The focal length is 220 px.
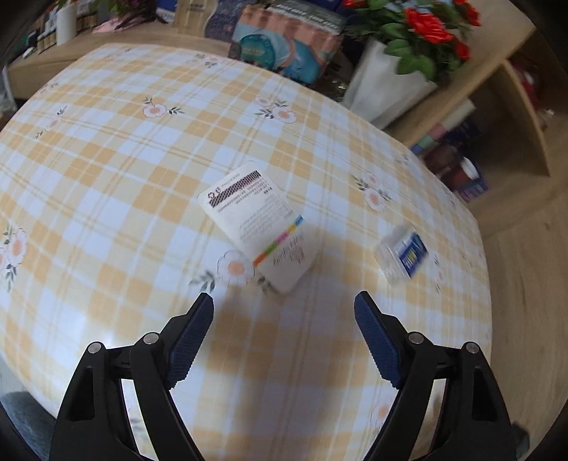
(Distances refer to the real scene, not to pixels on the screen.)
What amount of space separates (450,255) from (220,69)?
21.24 inches

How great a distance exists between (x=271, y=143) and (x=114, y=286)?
223mm

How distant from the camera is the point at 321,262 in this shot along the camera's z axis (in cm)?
20.9

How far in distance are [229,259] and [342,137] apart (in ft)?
0.861

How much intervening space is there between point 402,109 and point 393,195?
24.2 centimetres

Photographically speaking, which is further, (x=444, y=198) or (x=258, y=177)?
(x=444, y=198)

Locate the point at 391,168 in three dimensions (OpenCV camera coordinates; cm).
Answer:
(19.1, -11.8, 33.9)

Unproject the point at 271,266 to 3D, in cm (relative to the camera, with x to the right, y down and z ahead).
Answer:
(-0.9, 2.5, 17.8)

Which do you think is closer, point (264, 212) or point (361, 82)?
point (264, 212)

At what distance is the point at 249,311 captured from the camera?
0.542 feet

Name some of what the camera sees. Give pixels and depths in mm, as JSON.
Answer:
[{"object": "yellow checked tablecloth", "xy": [124, 177], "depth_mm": 162}, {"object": "white pot", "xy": [391, 78], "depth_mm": 299}, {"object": "blue label", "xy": [404, 253], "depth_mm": 225}]

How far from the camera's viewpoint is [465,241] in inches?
15.41

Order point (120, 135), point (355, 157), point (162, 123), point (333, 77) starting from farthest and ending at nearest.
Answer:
point (333, 77) > point (355, 157) > point (162, 123) > point (120, 135)

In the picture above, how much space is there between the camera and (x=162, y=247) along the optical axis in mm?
157

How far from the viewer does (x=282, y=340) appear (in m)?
0.165

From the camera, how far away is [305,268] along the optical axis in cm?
19.3

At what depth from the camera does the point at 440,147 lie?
1.471ft

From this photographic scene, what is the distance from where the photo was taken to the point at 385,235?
10.34 inches
